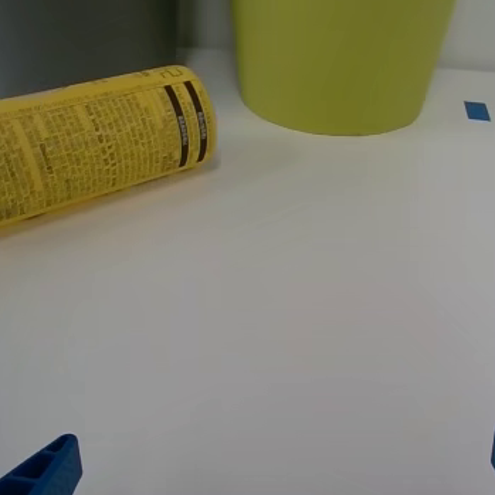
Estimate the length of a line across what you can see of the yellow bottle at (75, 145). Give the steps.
Actual size ≈ 6.1 cm
Opposite edges: (63, 89), (87, 198)
Size in the image = √((87 − 63)² + (198 − 89)²) = 112 px
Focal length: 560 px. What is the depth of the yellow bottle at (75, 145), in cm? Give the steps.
Distance = focal length × actual size ÷ size in the image = 560 × 6.1 ÷ 112 = 30.5 cm
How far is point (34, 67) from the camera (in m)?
0.410
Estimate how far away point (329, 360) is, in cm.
25.1
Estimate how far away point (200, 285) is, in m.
0.286
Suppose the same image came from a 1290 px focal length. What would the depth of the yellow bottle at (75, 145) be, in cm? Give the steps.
Distance = focal length × actual size ÷ size in the image = 1290 × 6.1 ÷ 112 = 70.3 cm
